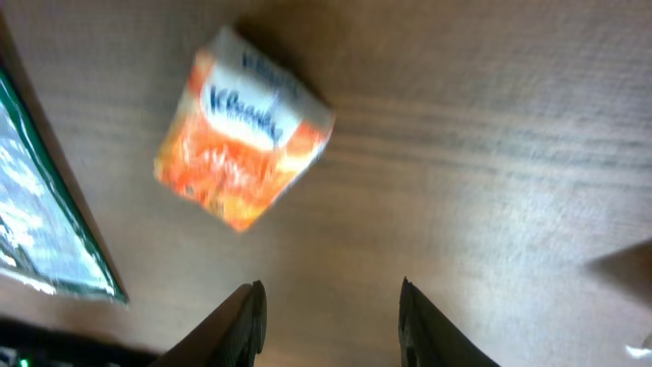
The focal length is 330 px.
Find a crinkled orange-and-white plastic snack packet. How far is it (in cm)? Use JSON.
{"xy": [248, 137], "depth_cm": 11.7}
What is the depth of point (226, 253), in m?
0.223
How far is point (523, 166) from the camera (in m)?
0.136
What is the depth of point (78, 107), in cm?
16.7
